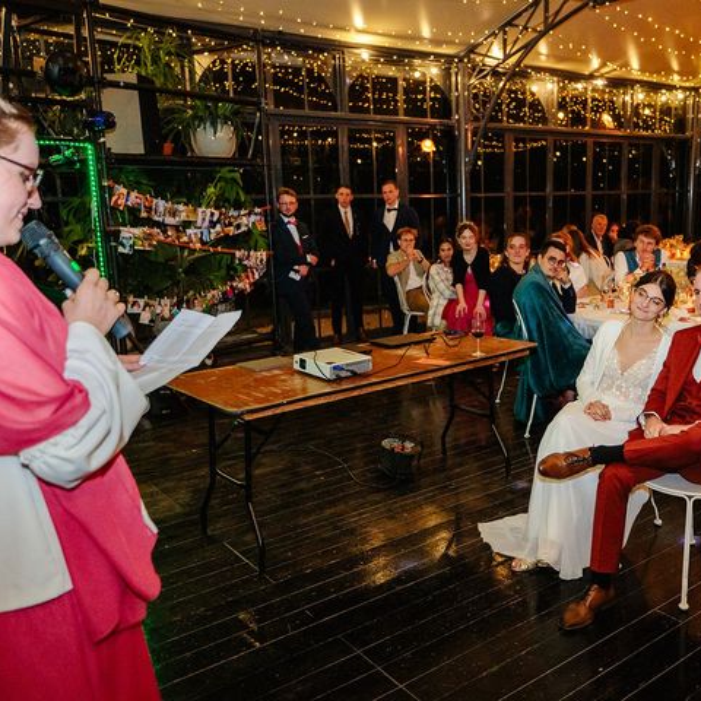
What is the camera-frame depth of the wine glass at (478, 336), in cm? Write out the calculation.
Edges: (477, 315), (477, 356)
True size across the line of sight ≈ 22.4 cm
Size in pixels = 356 - 315 = 41 px
Focal length ≈ 740 px
Distance from the camera = focal length × true size / size in pixels = 740 × 22.4 / 41 = 404.3 cm
